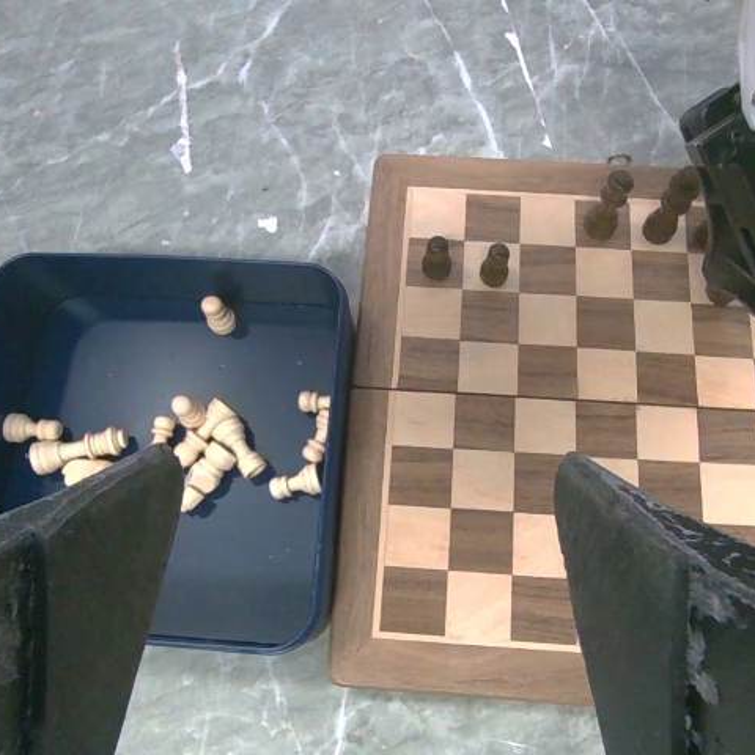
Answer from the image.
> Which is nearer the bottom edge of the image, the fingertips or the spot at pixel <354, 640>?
the spot at pixel <354, 640>
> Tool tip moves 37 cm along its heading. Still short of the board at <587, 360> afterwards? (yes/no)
no
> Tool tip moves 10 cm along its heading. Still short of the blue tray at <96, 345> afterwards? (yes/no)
yes
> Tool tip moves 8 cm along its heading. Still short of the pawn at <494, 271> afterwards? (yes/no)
yes
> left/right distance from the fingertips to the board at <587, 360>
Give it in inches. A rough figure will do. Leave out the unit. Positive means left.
-4
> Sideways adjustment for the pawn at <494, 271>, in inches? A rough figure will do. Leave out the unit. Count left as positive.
-2
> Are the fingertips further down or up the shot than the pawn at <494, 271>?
down
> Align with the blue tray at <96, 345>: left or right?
left
